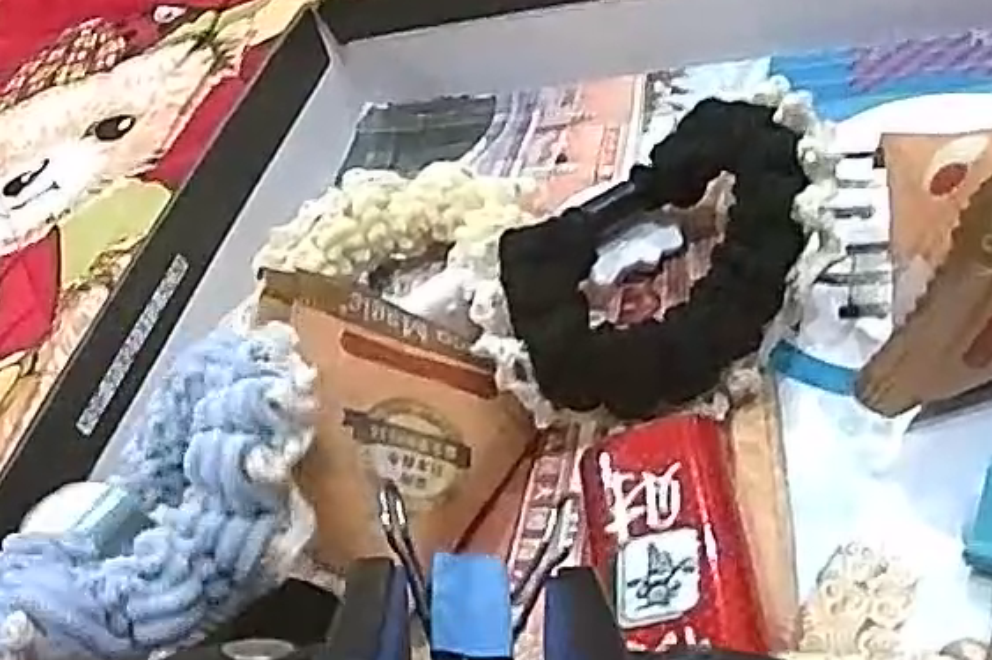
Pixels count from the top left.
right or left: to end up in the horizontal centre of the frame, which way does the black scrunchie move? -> left
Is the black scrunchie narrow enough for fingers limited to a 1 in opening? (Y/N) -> N
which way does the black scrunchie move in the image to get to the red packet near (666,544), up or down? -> down
